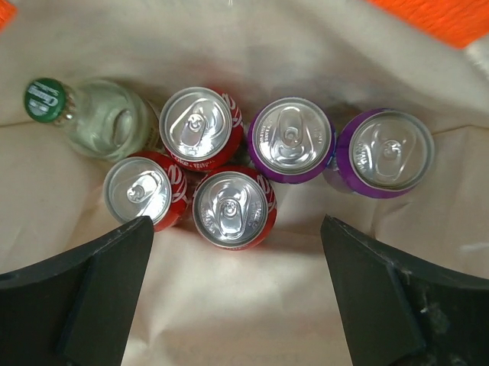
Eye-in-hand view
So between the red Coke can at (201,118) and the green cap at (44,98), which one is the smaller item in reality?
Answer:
The green cap.
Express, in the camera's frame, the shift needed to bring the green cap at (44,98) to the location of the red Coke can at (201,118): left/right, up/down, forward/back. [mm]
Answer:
Right: 86 mm, down: 3 mm and forward: 42 mm.
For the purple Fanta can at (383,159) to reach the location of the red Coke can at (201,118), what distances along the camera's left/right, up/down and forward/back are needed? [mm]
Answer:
Left: 124 mm, up: 31 mm and forward: 15 mm.
